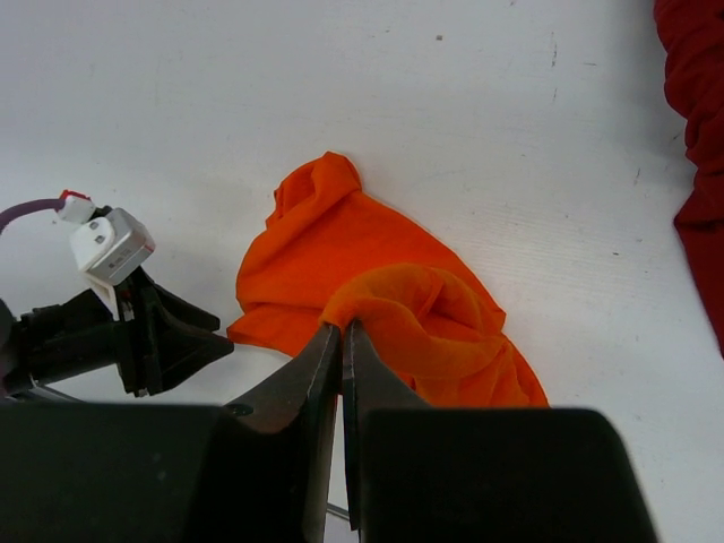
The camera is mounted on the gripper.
Estimate depth: pixel (312, 153). Measure in centimeters.

47.4 cm

For this photo, is pixel (493, 93) or pixel (215, 277) closer to the camera?

pixel (493, 93)

How far is pixel (209, 232) from where the picture was taken, in centimeters?

50.6 cm

What's the straight distance from pixel (481, 62) over to pixel (312, 153), in centimeters?

19.0 cm

From this vantage point, how far off is pixel (656, 54), in centimeters?

38.1 cm

